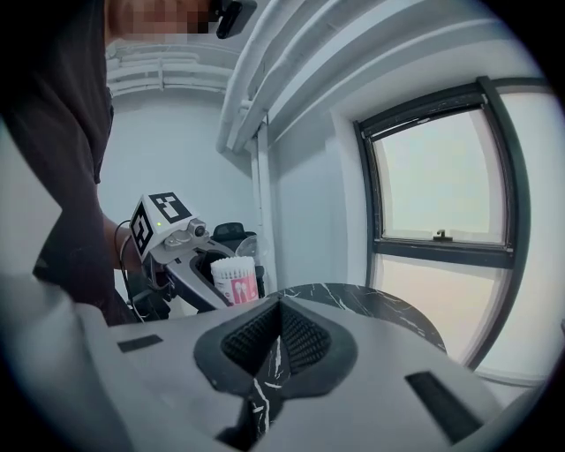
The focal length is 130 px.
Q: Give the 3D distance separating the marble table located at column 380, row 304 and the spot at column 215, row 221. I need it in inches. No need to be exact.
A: Just about 58 in.
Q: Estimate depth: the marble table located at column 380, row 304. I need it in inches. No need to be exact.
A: 18 in.
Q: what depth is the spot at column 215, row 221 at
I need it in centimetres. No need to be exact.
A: About 131 cm from the camera.
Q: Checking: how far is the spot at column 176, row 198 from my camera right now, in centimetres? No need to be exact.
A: About 17 cm.
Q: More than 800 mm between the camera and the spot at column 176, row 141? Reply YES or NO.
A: YES
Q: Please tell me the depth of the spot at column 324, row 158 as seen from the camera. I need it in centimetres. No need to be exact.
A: About 74 cm from the camera.
